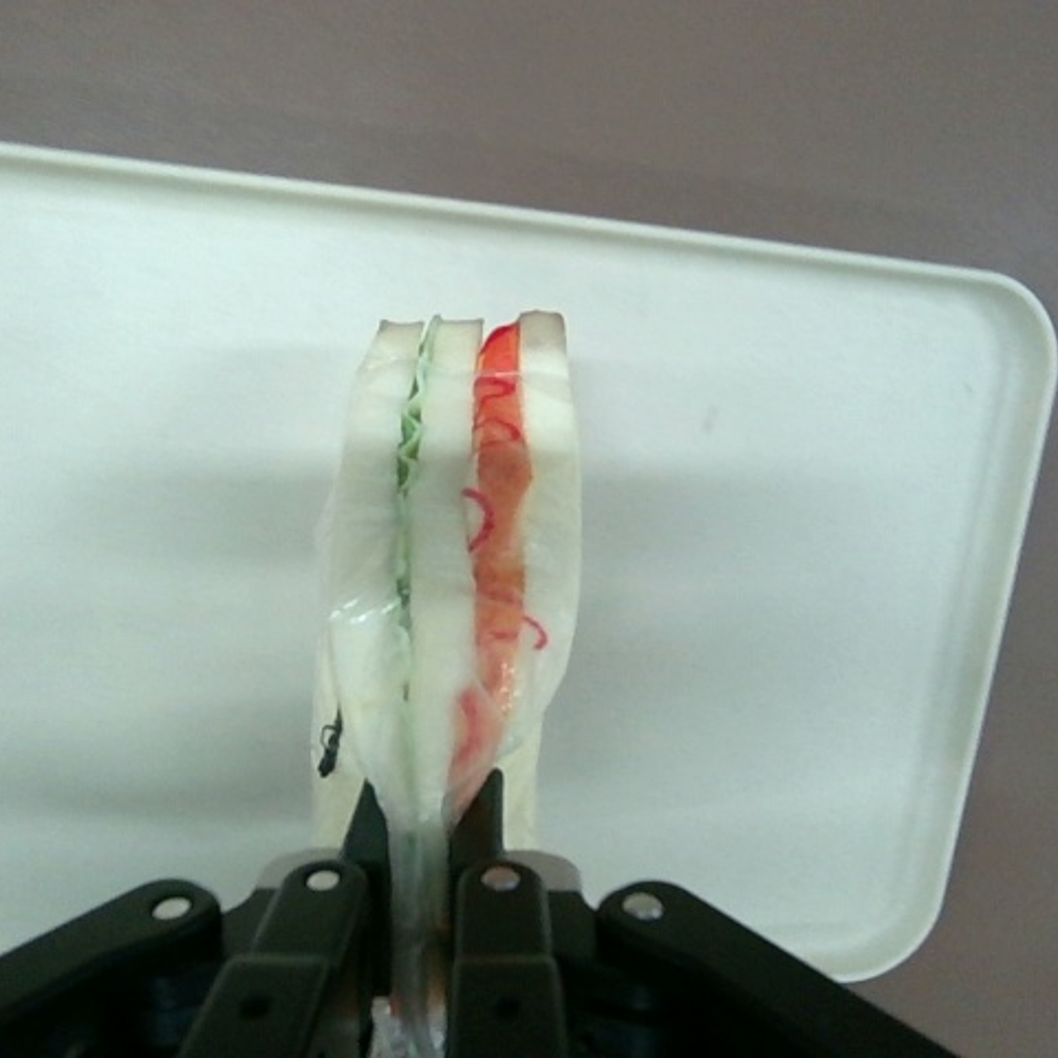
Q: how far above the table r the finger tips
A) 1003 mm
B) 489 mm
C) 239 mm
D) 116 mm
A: D
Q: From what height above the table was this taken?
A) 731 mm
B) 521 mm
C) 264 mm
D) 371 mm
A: C
